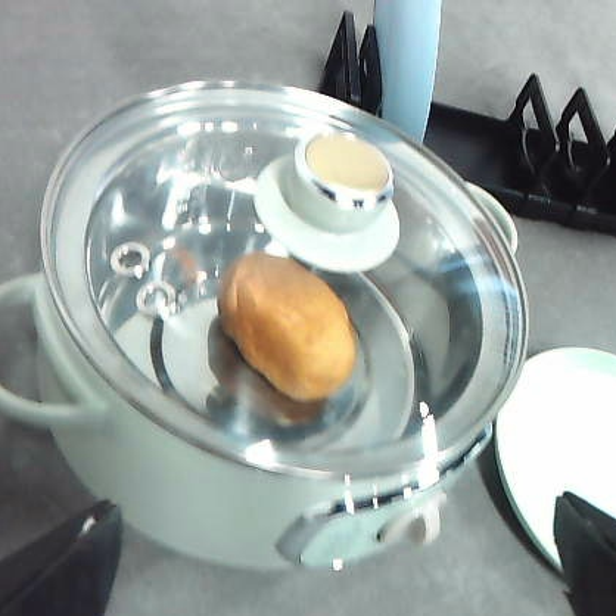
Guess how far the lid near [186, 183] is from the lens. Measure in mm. 386mm
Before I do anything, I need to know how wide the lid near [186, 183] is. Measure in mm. 238mm
